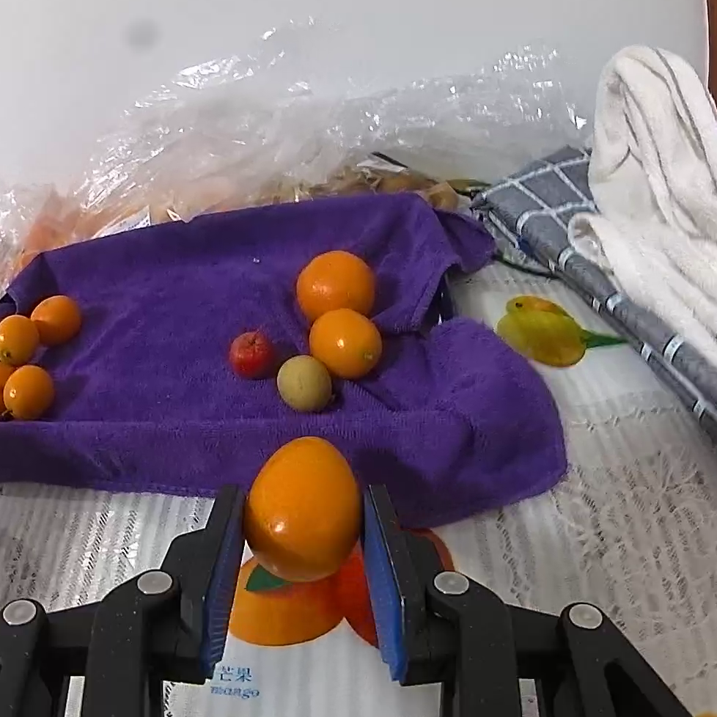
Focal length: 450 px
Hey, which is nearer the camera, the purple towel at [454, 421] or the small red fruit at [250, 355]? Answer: the purple towel
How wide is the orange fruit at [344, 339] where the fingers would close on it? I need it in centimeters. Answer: 3.5 cm
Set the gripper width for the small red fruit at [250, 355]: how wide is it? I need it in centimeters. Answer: 2.3 cm
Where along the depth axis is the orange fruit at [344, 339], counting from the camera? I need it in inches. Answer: 7.8 in
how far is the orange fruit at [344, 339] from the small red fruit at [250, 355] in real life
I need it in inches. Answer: 1.9 in
